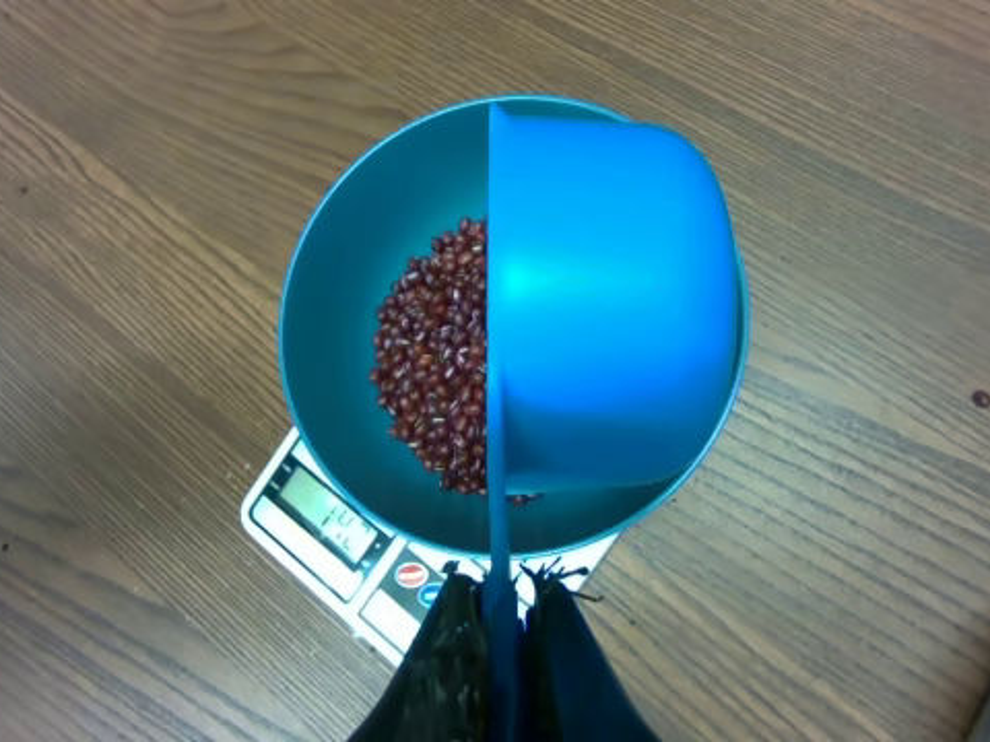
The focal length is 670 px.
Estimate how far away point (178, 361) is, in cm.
36.3
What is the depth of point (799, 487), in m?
0.306
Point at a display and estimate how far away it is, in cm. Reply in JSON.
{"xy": [326, 514], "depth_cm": 31.9}
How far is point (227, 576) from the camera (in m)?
0.337
